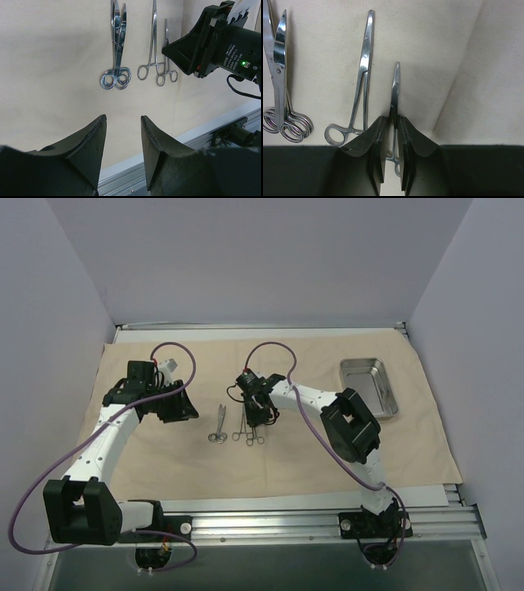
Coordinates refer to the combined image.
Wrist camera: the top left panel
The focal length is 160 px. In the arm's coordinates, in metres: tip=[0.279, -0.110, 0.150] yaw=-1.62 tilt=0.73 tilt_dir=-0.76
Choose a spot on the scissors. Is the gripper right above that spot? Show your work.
Scissors: pixel (118, 49)
Where the gripper would land: (86, 84)
Offset right in the image ≈ 0.056 m
Offset up in the image ≈ 0.054 m
Image right, in the arm's axes = (cos(yaw), sin(yaw)) = (cos(-1.62), sin(-1.62)) = (-0.049, -0.999)
Image up, in the arm's axes = (-sin(yaw), cos(yaw)) = (0.999, -0.049)
Move = offset right × image right + offset up × image up = 0.056 × (-0.049, -0.999) + 0.054 × (0.999, -0.049) = (0.051, -0.059) m
Target = tip + move = (0.279, -0.110) + (0.051, -0.059) = (0.330, -0.169) m
Length of the move = √(0.051² + (-0.059)²) = 0.078 m
Lined up (within 0.02 m)? 0.078 ≥ 0.02, so no
